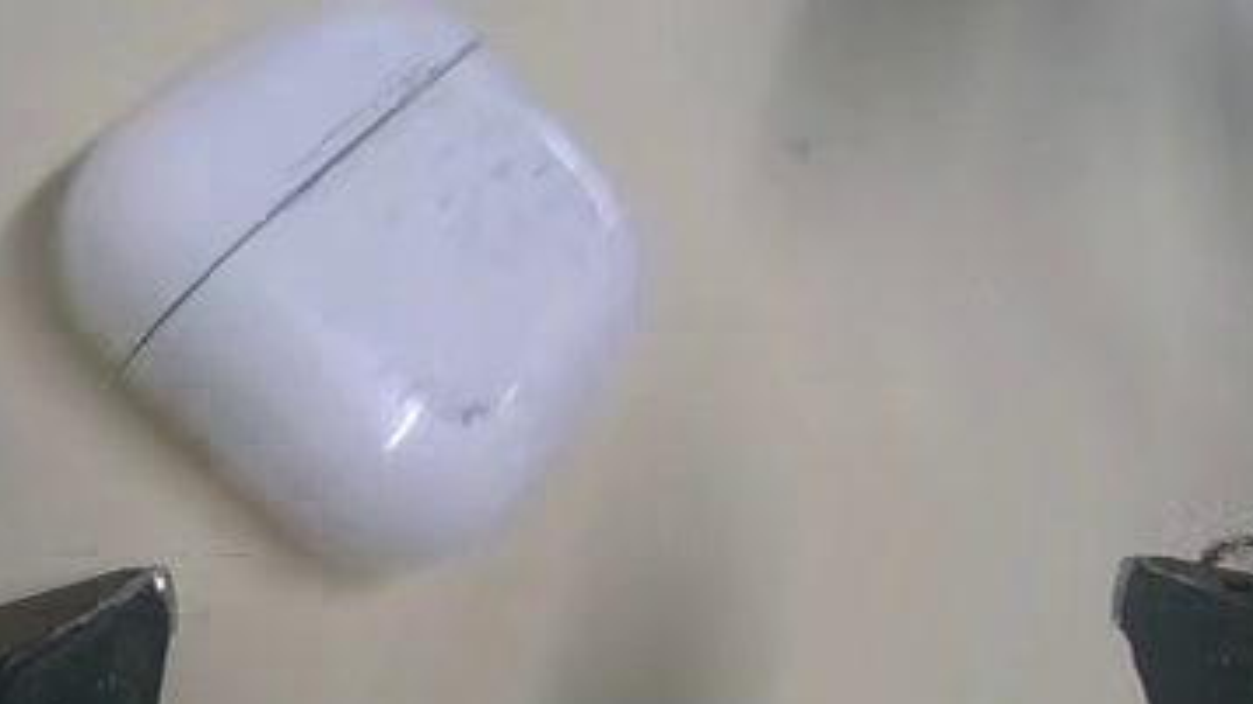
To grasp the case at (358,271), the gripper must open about 4.1 cm.
